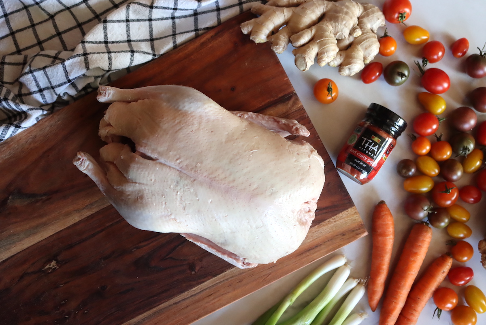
[request] Determine the distance from the carrot located at 380,251 to the yellow cherry tomato located at 418,184. Tell me briefly.
[reply] Around 113 mm, point to point.
[request] How far into the scene is the yellow cherry tomato located at 418,184, counting from the camera? Answer in a sentence.
[reply] Its depth is about 534 mm.
[request] Depth reading at the black jar lid located at 385,119? Answer in a sentence.
[reply] The black jar lid located at 385,119 sits about 492 mm away.
[request] Please report the distance between the lens and the carrot located at 380,251. Tell me briefly.
[reply] Maybe 537 mm.
[request] Estimate the real-world distance between the black jar lid located at 385,119 and the glass jar of curry paste located at 369,143. Tell me briefly.
[reply] Just about 38 mm.
[request] distance between the spot at 135,165 and the spot at 416,200? Tell me briefly.
[reply] Roughly 397 mm in a straight line.
[request] Can you tell how far the spot at 135,165 is from the camera? Tell me briefly.
[reply] Depth: 393 mm.
